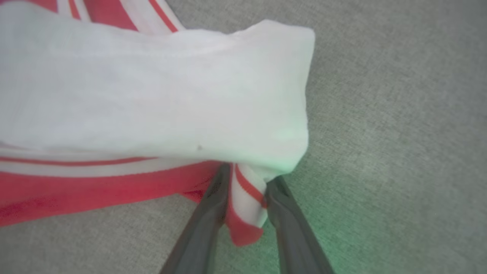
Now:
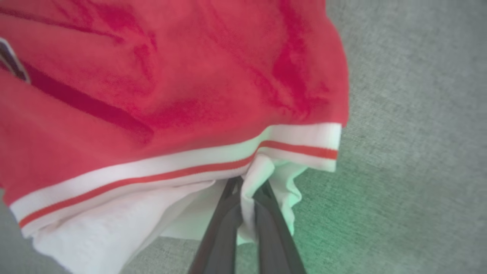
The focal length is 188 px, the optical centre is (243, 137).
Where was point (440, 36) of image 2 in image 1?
[398, 184]
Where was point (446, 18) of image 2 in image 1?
[406, 166]
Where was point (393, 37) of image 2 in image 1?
[355, 182]
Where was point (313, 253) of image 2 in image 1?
out of view
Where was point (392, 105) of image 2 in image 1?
[348, 245]
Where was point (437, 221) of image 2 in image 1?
out of view
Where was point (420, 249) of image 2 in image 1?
out of view
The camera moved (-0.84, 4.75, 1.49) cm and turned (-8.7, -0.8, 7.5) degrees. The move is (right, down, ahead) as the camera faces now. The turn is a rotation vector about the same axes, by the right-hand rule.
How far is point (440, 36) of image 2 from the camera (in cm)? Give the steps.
In image 1: (398, 184)
Lens distortion: too large to triangulate
Depth by eye ≈ 8.4 cm
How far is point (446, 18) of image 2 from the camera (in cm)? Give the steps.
In image 1: (406, 166)
Lens distortion: too large to triangulate
Depth by eye ≈ 8.4 cm
